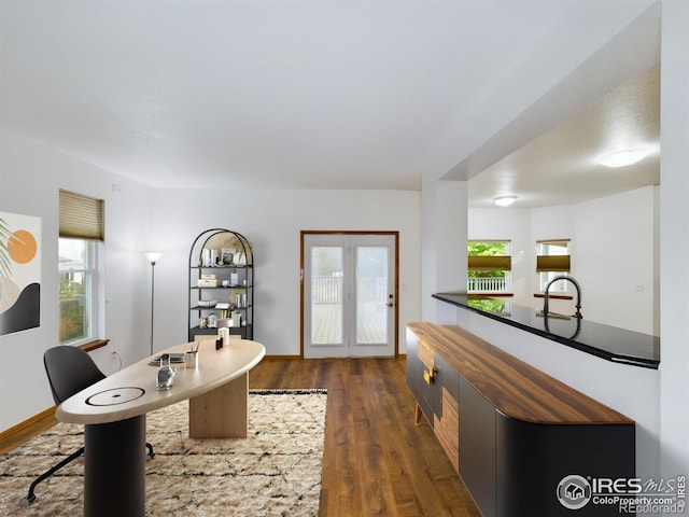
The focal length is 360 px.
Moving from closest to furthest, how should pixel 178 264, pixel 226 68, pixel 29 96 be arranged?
pixel 226 68 → pixel 29 96 → pixel 178 264

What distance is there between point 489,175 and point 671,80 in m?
3.51

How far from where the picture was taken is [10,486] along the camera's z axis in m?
2.36

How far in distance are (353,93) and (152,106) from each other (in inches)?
56.3

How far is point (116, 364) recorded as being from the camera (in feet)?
15.1

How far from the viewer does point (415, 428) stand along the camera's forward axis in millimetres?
3197

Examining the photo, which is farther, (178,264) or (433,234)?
(178,264)

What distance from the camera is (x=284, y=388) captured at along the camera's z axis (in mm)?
4238

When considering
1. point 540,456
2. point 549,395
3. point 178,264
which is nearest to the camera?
point 540,456

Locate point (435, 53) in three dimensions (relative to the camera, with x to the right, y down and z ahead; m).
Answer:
(0.48, -1.08, 1.90)

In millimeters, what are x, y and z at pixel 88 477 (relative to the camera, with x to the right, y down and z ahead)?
(-1343, 1151, 1899)

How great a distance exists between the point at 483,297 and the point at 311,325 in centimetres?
284

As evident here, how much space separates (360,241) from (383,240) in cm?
36

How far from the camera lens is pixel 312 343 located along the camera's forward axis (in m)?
5.50

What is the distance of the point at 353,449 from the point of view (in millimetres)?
2840

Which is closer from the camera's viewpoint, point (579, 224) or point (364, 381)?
point (364, 381)

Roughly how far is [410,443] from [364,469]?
54 centimetres

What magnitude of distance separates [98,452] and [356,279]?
3976 mm

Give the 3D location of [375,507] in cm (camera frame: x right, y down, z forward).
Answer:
(18, 150, 218)

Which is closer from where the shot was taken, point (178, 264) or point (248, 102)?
point (248, 102)

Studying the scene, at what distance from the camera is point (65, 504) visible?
2186mm

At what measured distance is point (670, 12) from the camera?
3.73 feet

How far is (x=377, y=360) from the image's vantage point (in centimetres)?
543
